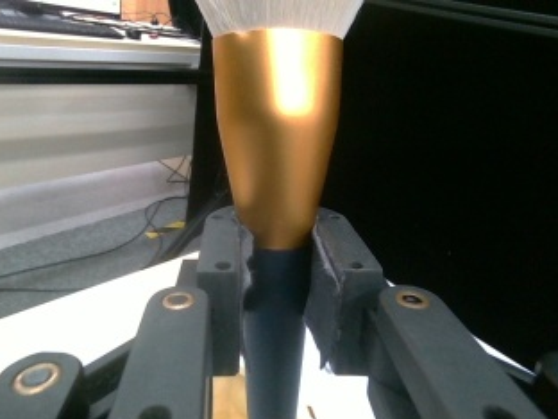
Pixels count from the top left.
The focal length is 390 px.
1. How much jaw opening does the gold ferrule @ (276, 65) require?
0.025 meters
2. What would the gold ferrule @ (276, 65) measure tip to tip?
0.047 meters
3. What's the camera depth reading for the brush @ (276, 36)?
0.076 meters
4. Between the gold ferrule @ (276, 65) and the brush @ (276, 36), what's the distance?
0.005 meters
